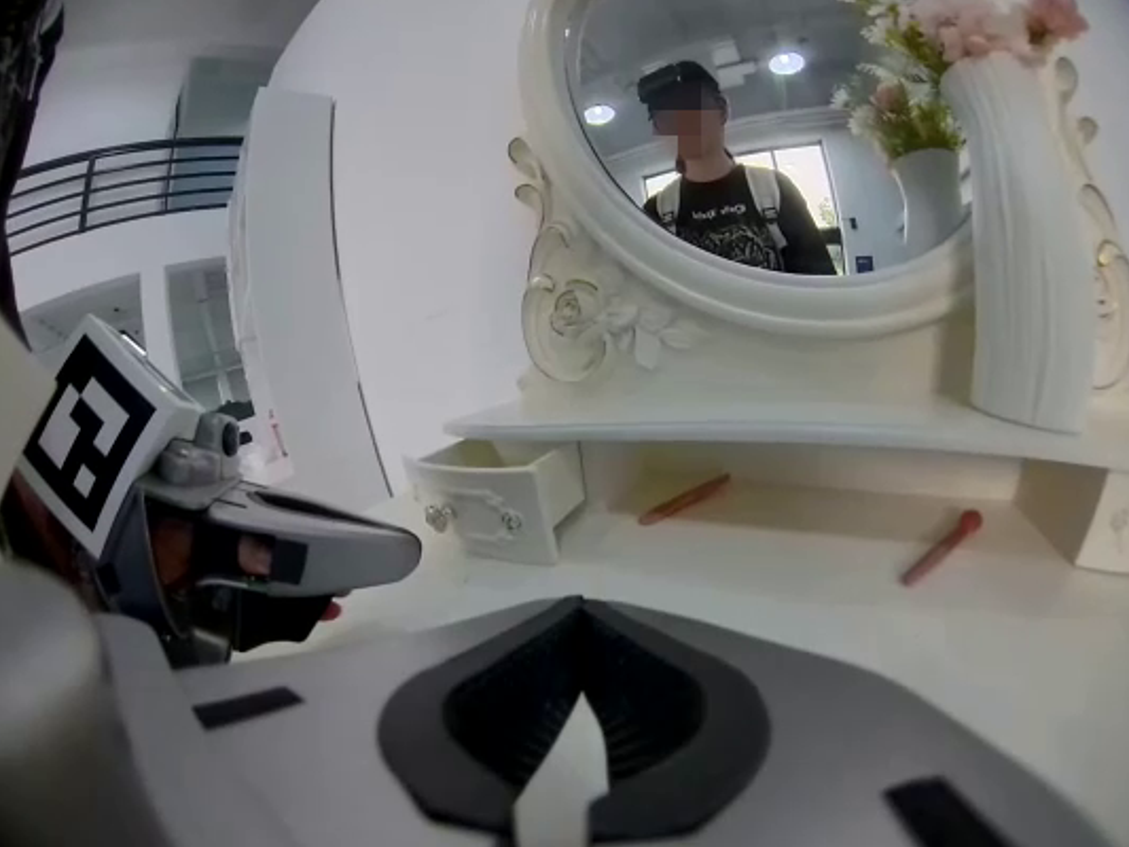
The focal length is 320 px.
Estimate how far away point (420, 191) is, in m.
0.421
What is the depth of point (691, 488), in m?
0.296
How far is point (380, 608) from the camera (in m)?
0.190
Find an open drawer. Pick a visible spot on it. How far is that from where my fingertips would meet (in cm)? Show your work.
Where the fingertips would meet: at (577, 599), depth ≈ 10.7 cm
Open drawer: at (496, 502), depth ≈ 21.2 cm
Forward = object depth - fingertip depth = 21.2 - 10.7 = 10.5 cm
Right of the fingertips ≈ -6.2 cm
Down from the fingertips ≈ -1.6 cm
Distance = sqrt(forward^2 + right^2 + down^2) = sqrt(10.5^2 + (-6.2)^2 + (-1.6)^2) = 12.3 cm
